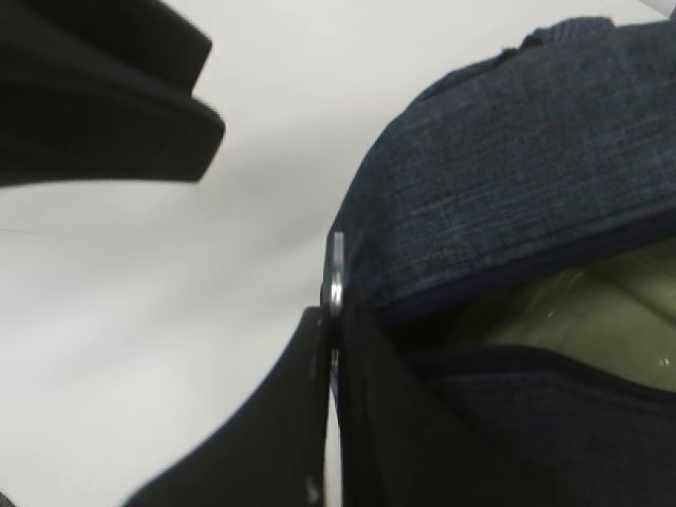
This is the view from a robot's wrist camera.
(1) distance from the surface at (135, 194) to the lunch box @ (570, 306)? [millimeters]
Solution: About 278 mm, straight-line.
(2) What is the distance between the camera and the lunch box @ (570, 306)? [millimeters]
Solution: I'd estimate 189 mm.
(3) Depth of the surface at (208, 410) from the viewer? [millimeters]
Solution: The camera is 267 mm from the surface at (208, 410).
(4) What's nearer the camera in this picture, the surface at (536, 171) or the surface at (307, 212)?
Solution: That's the surface at (536, 171).
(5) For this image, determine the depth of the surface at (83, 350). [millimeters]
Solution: Maybe 287 mm.
